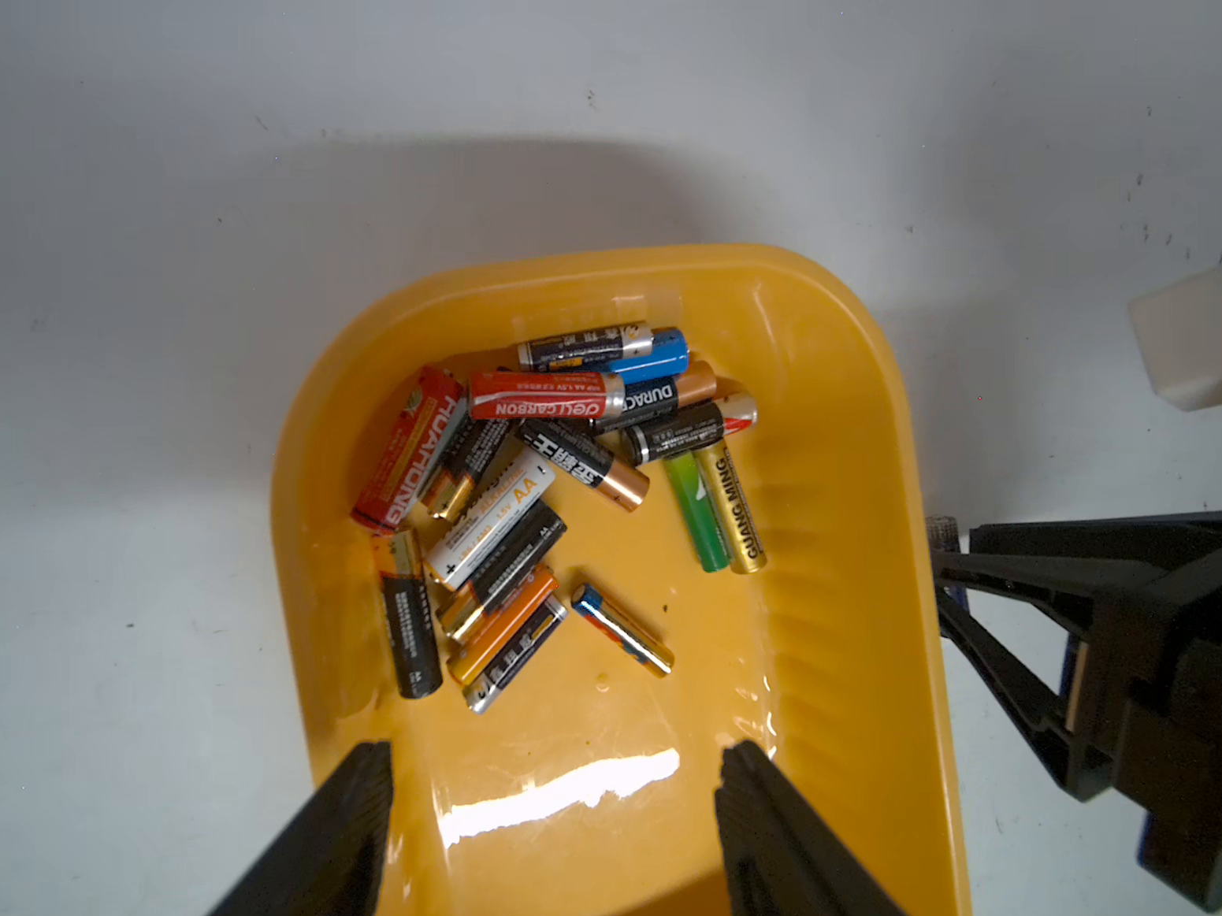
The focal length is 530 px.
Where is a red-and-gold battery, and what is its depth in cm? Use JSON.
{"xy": [410, 445], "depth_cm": 15.2}
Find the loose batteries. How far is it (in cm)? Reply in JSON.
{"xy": [512, 490], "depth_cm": 16.6}
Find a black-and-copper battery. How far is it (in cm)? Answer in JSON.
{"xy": [662, 395], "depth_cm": 17.8}
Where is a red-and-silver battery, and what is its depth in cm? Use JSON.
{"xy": [545, 395], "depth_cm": 15.6}
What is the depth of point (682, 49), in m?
0.198
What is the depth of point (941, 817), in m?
0.149
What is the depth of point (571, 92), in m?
0.187
